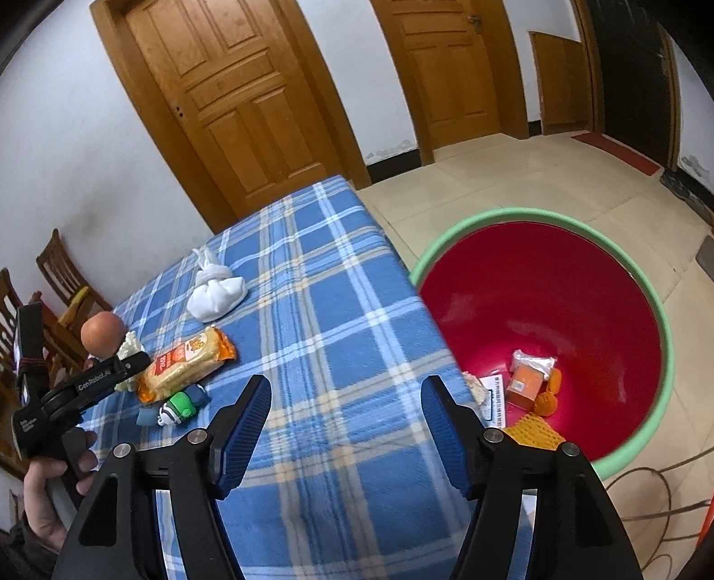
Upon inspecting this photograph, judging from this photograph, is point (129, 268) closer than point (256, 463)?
No

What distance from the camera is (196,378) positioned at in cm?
18.8

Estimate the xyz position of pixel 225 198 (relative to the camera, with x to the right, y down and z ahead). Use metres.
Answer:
(-0.836, -0.600, 1.606)

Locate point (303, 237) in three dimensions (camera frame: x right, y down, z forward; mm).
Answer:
(-57, -56, 293)

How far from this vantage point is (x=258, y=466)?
0.14 m

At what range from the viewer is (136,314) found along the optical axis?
337 millimetres

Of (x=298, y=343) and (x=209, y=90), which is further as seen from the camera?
(x=209, y=90)

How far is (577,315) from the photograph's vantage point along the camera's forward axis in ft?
0.82

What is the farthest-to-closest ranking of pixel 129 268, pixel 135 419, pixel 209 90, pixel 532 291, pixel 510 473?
pixel 129 268
pixel 209 90
pixel 532 291
pixel 135 419
pixel 510 473

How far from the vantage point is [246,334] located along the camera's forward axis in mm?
222

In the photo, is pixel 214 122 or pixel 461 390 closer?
pixel 461 390

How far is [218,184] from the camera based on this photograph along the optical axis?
1.53m

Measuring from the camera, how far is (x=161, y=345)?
256 mm

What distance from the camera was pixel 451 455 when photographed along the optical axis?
7.4cm

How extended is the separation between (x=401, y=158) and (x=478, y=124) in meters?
0.78

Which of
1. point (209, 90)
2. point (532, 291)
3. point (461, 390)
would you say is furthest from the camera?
point (209, 90)

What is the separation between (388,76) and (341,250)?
1.47 m

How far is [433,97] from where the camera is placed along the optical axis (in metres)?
1.49

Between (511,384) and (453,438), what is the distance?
31.2cm

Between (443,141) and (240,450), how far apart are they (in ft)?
6.83

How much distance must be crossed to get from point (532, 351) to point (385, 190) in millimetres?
1328

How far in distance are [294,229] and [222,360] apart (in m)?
0.17

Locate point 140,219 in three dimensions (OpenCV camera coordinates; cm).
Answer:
(-126.7, -44.4, 125.8)
